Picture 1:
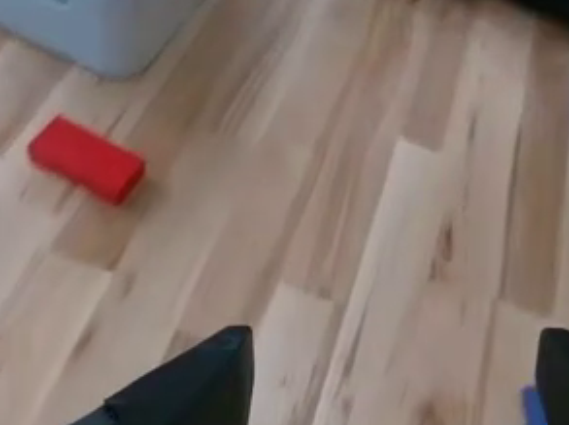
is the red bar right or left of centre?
left

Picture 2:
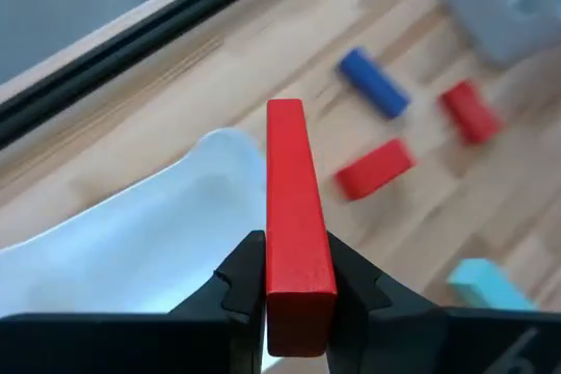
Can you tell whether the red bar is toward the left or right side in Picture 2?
right

